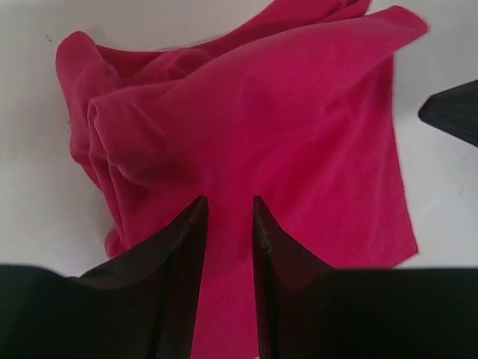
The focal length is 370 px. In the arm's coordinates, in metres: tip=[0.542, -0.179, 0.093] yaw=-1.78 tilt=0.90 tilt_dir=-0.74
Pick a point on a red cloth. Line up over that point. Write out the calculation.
Red cloth: pixel (272, 110)
Where the gripper would land: (201, 191)
Error right in the picture: about 0.029 m
Error up in the picture: about 0.037 m
Picture right, in the arm's axes = (cos(yaw), sin(yaw)) = (cos(-1.78), sin(-1.78)) = (-0.208, -0.978)
Picture up, in the arm's axes = (-sin(yaw), cos(yaw)) = (0.978, -0.208)
Move = error right * picture right + error up * picture up = 0.029 * (-0.208, -0.978) + 0.037 * (0.978, -0.208) = (0.030, -0.036) m
New position = tip + move = (0.542, -0.179) + (0.030, -0.036) = (0.572, -0.215) m
Distance to move = sqrt(0.030^2 + (-0.036)^2) = 0.047 m
Lined up already (within 0.02 m)? 0.047 >= 0.02, so no
